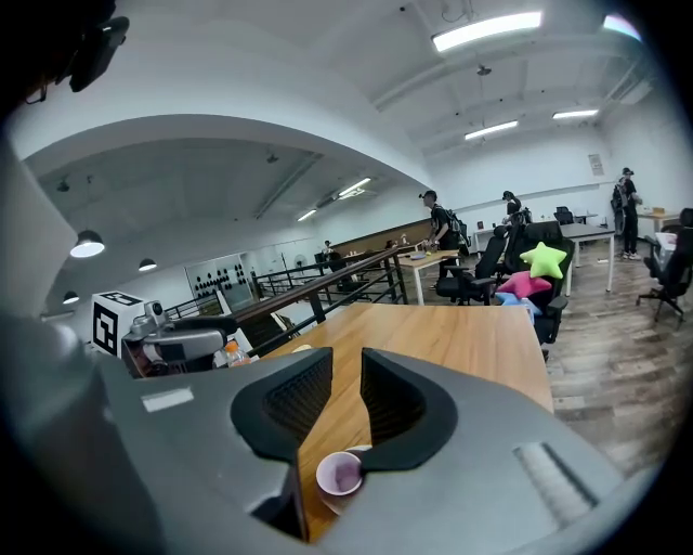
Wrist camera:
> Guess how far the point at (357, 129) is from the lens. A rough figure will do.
Roughly 64 in from the viewpoint.
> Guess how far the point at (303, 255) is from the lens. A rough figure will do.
Roughly 244 in from the viewpoint.
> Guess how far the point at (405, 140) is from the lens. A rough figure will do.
Roughly 116 in from the viewpoint.
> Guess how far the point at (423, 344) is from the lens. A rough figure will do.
Roughly 21 in from the viewpoint.
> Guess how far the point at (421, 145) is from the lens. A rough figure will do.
Roughly 131 in from the viewpoint.
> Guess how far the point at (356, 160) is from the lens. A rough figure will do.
Roughly 69 in from the viewpoint.
